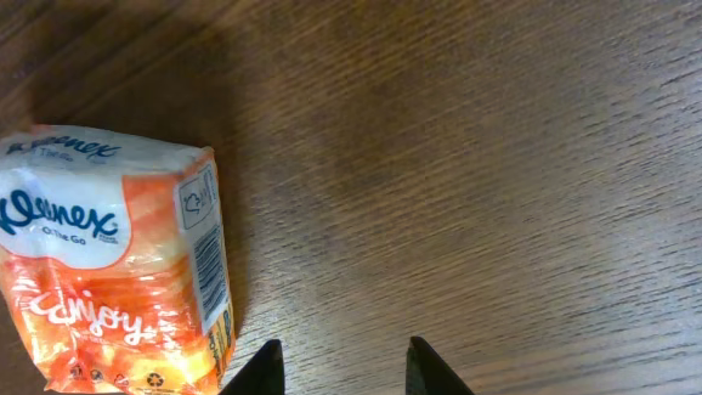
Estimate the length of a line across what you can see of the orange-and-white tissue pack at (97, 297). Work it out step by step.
Physical span ≈ 7.4 cm
Edge pixels: (97, 129), (97, 393)
Span in pixels = 393 - 129 = 264 px
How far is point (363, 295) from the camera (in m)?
0.124
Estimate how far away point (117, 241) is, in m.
0.087
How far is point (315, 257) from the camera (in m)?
0.118
